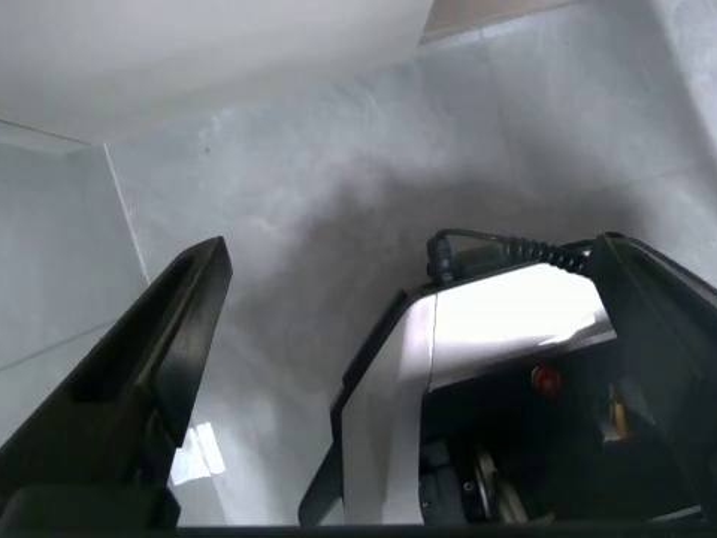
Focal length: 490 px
**I want to know how far pixel (410, 487) is from the camera.
[1] 0.133 metres
[2] 0.506 metres
[3] 0.987 metres
[4] 0.259 metres**
[2]

**Can you measure pixel (468, 465) to pixel (303, 405)?
[1] 0.460 metres
[2] 0.288 metres**
[2]

**Am I right that pixel (672, 97) is closer to the camera than pixel (468, 465), or not?
[1] Yes
[2] No**
[2]

**What is the distance between the camera and pixel (410, 363)?
[1] 0.290 metres
[2] 0.477 metres**
[2]

**Guess how far pixel (303, 405) is from the lens.
[1] 0.099 metres
[2] 0.192 metres
[3] 0.724 metres
[4] 0.373 metres**
[3]

**How far is pixel (466, 339) located from pixel (410, 487)?
[1] 0.350 metres
[2] 0.170 metres
[3] 0.720 metres
[4] 0.083 metres**
[2]

**What depth does the camera see pixel (2, 193) at?
[1] 0.468 metres
[2] 0.800 metres
[3] 0.160 metres
[4] 0.273 metres**
[1]

**Taking 0.7 metres as the threshold, is pixel (466, 339) beyond it from the camera?
[1] No
[2] Yes**
[1]

